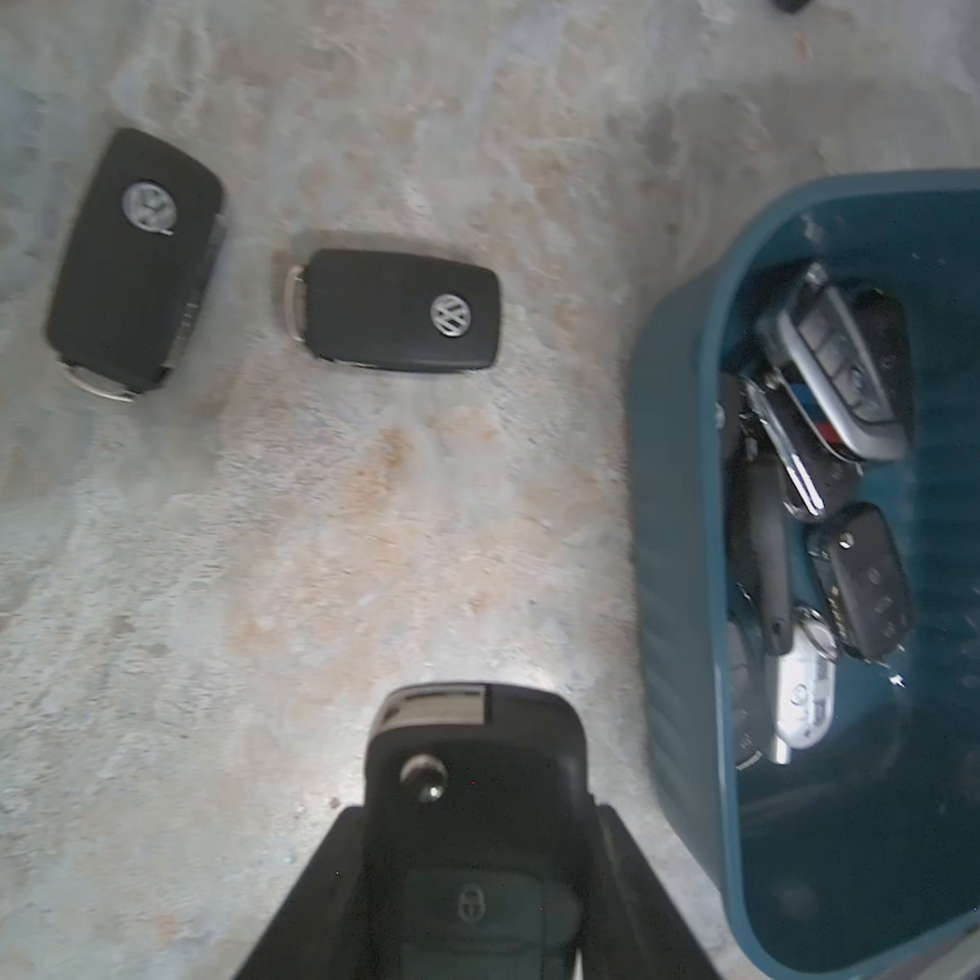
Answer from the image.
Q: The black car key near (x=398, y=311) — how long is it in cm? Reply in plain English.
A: 6.9 cm.
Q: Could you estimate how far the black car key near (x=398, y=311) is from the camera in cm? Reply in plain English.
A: 17.1 cm.
